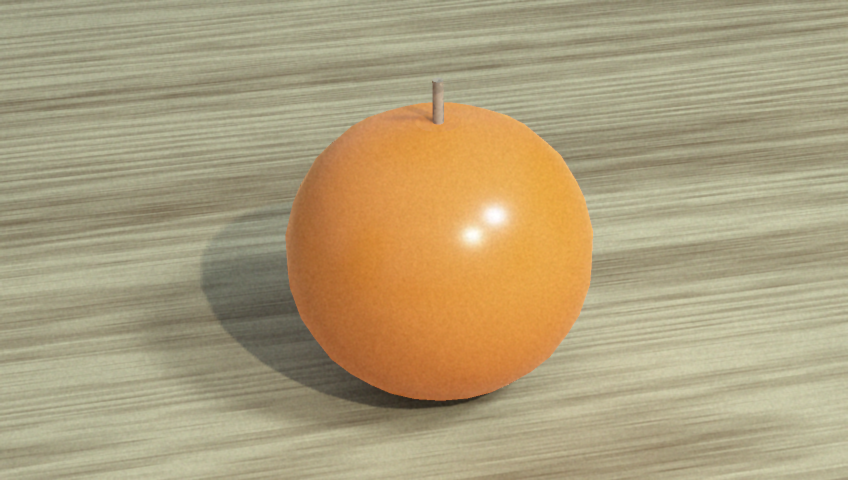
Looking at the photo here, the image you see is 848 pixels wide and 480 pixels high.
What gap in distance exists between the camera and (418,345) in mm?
370

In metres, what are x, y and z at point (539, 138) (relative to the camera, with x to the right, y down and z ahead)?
(0.026, -0.023, 0.391)

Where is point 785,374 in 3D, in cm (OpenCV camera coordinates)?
(8.6, 3.2, 41.0)

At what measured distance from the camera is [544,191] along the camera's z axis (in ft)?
1.231

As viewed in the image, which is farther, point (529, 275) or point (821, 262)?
point (821, 262)

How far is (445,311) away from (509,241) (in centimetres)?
2.0

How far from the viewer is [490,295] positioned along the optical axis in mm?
366

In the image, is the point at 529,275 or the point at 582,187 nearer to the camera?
the point at 529,275

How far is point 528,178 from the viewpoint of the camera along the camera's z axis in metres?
0.374

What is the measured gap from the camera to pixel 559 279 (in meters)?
0.375

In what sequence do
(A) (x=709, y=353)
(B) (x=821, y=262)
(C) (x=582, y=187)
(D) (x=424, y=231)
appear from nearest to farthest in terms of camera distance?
1. (D) (x=424, y=231)
2. (A) (x=709, y=353)
3. (B) (x=821, y=262)
4. (C) (x=582, y=187)

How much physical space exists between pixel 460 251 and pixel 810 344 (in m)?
0.107

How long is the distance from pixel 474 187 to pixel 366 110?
0.588 feet

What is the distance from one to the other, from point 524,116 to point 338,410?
0.544ft

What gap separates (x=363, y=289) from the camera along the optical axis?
1.209 feet

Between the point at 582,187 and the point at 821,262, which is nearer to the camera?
the point at 821,262

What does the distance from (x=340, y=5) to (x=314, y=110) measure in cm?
8.9

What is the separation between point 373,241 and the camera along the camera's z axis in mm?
366

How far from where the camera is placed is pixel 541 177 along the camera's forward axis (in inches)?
14.84

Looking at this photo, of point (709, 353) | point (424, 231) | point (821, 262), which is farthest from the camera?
point (821, 262)

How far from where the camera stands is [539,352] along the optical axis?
0.383 m

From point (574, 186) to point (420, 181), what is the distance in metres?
0.040

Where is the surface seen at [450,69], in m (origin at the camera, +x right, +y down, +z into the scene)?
(0.009, -0.056, 0.569)
